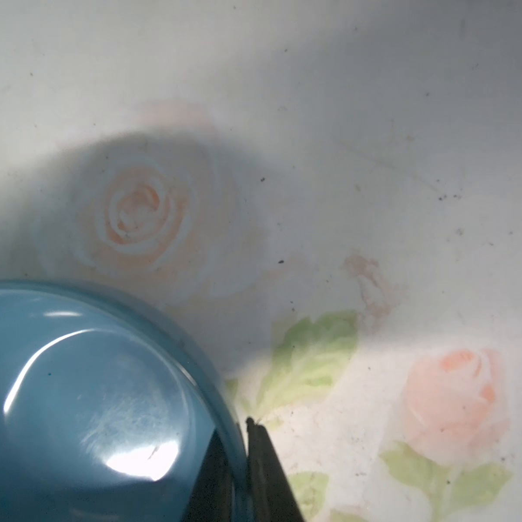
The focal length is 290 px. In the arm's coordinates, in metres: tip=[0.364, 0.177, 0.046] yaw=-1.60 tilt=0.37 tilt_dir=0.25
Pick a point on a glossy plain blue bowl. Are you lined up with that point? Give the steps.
Glossy plain blue bowl: pixel (15, 407)
Where the gripper would land: (231, 435)
Offset right in the picture ≈ -0.087 m
Offset up in the picture ≈ -0.004 m
Picture right, in the arm's axes = (cos(yaw), sin(yaw)) = (cos(-1.60), sin(-1.60)) = (-0.029, -1.000)
Picture up, in the arm's axes = (-sin(yaw), cos(yaw)) = (1.000, -0.029)
Move = offset right · picture right + offset up · picture up = -0.087 · (-0.029, -1.000) + (-0.004) · (1.000, -0.029) = (-0.001, 0.087) m
New position = tip + move = (0.364, 0.177) + (-0.001, 0.087) = (0.363, 0.264) m
Length of the move = √((-0.001)² + 0.087²) = 0.087 m
Lined up (within 0.02 m)? 0.087 ≥ 0.02, so no
